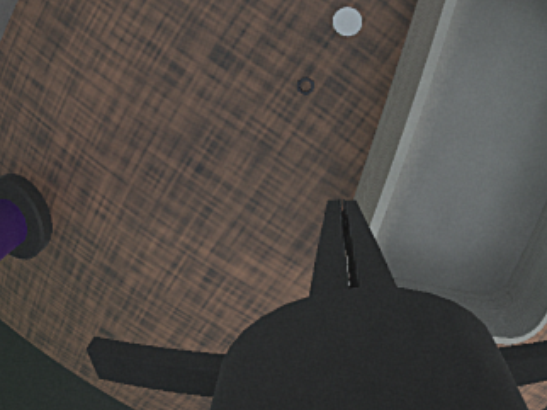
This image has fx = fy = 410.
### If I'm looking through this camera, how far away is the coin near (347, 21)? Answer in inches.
11.2 inches

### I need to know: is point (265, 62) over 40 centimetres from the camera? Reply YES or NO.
NO

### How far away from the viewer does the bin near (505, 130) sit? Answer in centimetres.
30.3 centimetres

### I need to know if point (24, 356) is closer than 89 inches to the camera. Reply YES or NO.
YES

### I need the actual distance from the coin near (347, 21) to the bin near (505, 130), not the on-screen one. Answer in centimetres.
16.5 centimetres

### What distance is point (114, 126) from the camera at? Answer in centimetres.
33.6 centimetres

